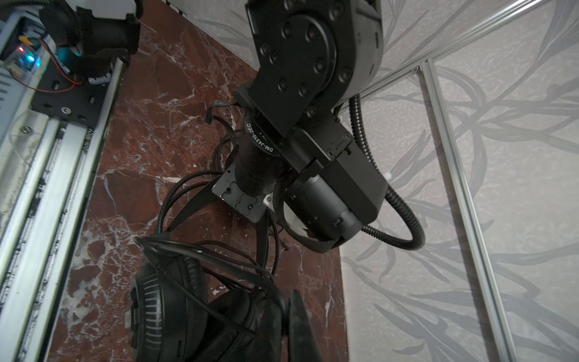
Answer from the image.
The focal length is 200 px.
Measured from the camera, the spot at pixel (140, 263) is thirty-four centimetres away.
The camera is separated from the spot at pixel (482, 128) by fifty-seven centimetres.
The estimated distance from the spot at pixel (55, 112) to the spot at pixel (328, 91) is forty-one centimetres.
